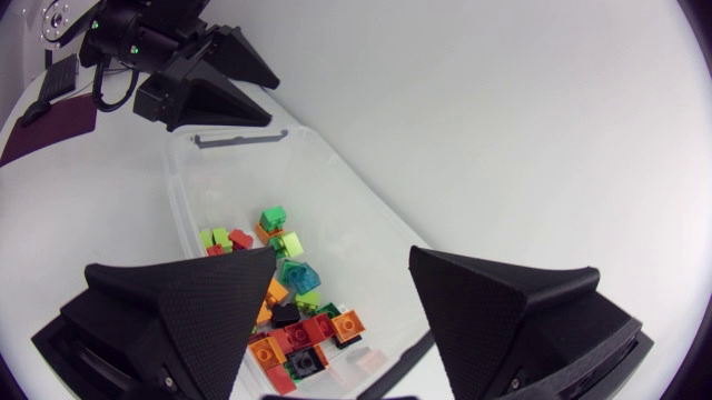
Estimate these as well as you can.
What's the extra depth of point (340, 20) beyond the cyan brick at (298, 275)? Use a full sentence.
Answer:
With the cyan brick at (298, 275) set to zero depth, point (340, 20) sits at 22.5 centimetres.
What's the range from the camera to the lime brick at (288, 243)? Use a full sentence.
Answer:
From the lens, the lime brick at (288, 243) is about 34.2 centimetres away.
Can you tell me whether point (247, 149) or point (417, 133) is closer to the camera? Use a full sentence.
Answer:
In the depth comparison of point (247, 149) and point (417, 133), the closer one is point (247, 149).
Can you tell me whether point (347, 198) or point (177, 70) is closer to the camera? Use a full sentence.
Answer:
Comparing how far point (347, 198) and point (177, 70) are from the camera, the nearer is point (177, 70).
